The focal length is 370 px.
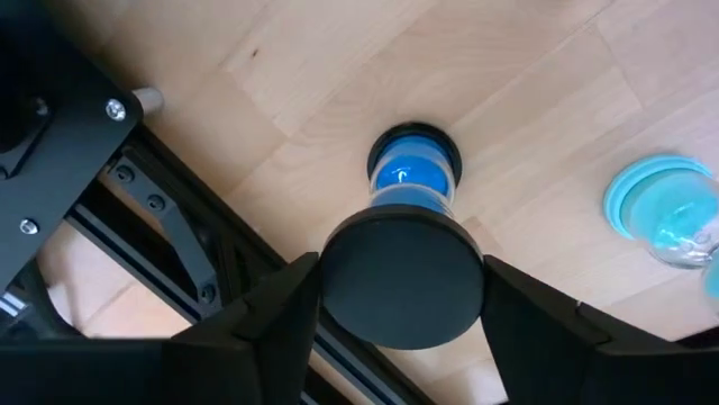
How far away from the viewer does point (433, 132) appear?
0.572 ft

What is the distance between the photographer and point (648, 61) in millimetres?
152

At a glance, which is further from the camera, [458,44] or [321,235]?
[321,235]

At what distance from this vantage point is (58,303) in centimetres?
25.9

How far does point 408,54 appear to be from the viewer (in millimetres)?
163

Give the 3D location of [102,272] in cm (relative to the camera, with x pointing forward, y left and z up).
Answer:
(23.8, 17.2, -4.4)

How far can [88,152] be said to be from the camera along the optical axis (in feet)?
0.58

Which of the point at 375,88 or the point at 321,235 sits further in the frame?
the point at 321,235

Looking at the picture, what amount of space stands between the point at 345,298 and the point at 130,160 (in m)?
0.14

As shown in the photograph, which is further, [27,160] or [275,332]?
[27,160]

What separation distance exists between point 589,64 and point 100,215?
0.25m

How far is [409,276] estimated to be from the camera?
0.10 metres

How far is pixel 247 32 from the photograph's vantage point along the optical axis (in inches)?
6.54

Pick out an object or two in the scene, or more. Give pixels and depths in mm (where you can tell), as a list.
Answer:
- blue-sand timer (412,179)
- teal-capped timer (663,212): 157 mm

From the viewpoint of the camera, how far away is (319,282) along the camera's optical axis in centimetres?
9.8

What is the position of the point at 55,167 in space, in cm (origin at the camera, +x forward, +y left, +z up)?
(18.3, 15.6, 2.0)

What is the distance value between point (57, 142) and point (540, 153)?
9.29 inches

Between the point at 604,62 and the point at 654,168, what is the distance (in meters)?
0.06
